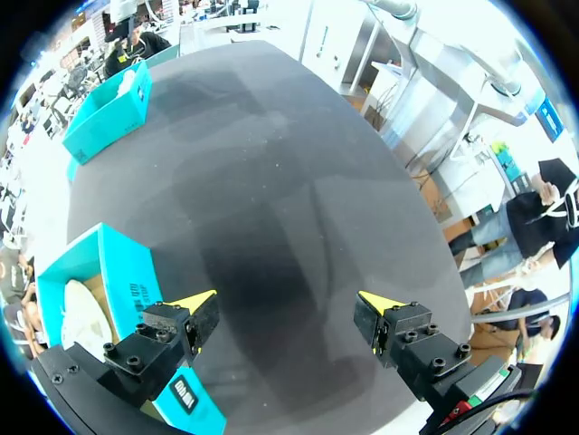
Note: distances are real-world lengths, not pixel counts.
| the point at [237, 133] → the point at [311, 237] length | 30.2 cm |
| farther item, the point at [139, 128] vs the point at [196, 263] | the point at [139, 128] |
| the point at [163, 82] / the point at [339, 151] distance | 77.7 cm |
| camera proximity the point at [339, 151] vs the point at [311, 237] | the point at [311, 237] |
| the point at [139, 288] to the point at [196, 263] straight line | 11.5 cm |
